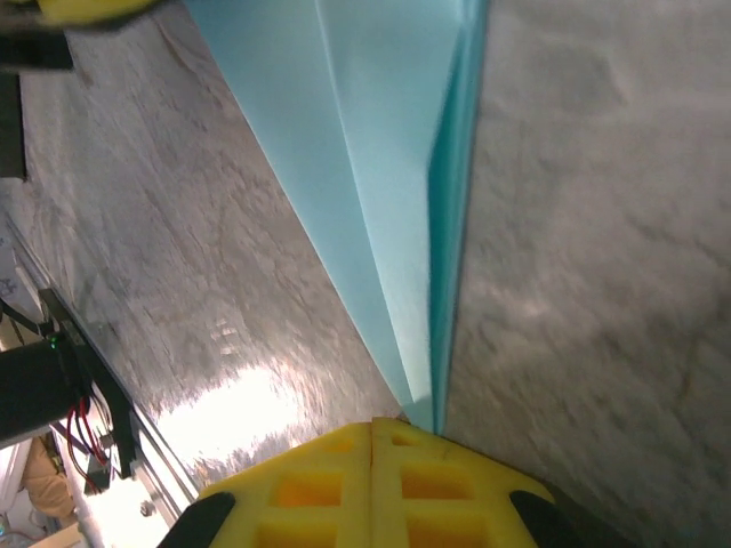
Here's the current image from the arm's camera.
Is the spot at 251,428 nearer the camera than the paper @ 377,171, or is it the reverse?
The paper @ 377,171.
